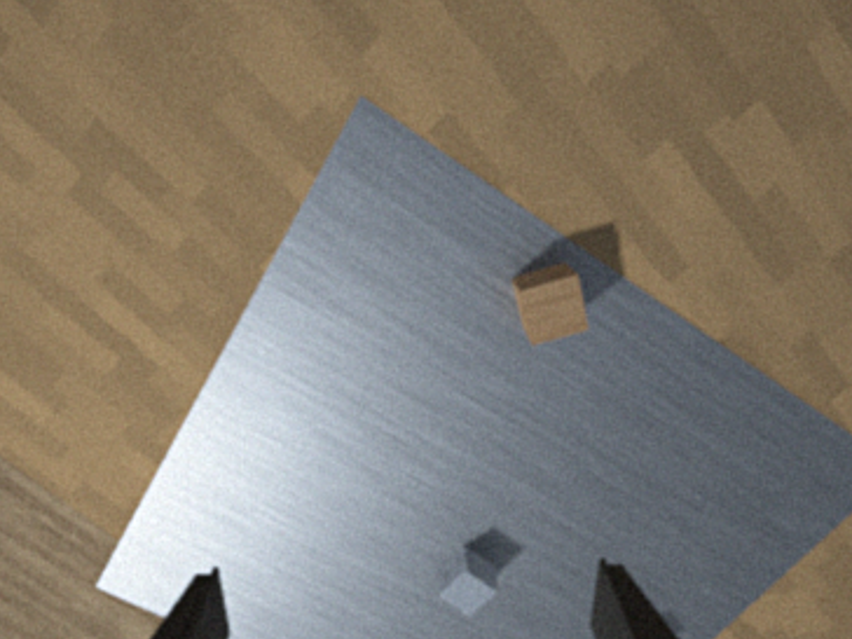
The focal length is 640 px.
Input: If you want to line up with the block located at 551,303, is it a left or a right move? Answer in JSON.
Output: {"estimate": "right"}
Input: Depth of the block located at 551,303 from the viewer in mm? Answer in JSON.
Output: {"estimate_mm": 393}
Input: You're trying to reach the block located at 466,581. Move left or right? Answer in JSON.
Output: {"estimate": "right"}
